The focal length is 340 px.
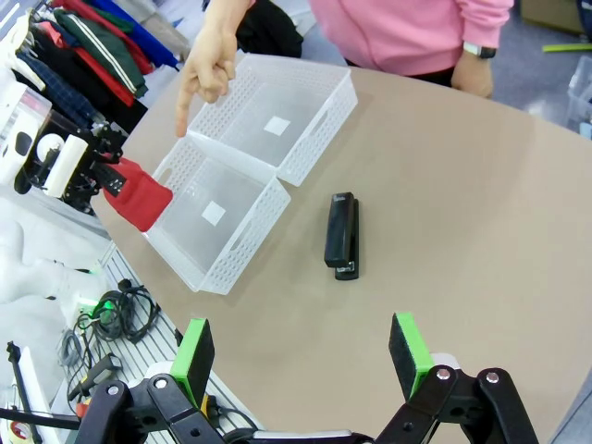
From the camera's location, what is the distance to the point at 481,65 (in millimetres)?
509

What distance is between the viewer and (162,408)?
81 millimetres

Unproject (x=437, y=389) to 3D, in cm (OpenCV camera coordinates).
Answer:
(4.1, 4.7, 8.4)

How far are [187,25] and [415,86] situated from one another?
4422mm

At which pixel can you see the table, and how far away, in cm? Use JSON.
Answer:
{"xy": [481, 230], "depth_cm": 38.9}

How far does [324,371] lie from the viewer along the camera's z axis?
413 mm

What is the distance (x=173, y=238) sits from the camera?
0.647m

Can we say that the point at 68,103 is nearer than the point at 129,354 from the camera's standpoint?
No

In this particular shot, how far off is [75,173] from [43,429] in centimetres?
91.9

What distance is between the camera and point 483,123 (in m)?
0.439

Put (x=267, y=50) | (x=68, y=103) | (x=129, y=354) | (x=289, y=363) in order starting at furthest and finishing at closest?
(x=267, y=50) > (x=68, y=103) > (x=129, y=354) > (x=289, y=363)

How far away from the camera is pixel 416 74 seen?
595 mm

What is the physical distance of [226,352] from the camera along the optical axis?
1.610 ft

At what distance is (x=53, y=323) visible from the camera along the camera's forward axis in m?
1.516

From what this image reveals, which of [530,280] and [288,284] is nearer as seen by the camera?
[530,280]

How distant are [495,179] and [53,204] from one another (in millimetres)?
2311

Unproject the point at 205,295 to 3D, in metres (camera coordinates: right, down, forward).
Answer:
(-0.155, 0.115, 0.553)

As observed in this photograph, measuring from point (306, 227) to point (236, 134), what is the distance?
292 mm
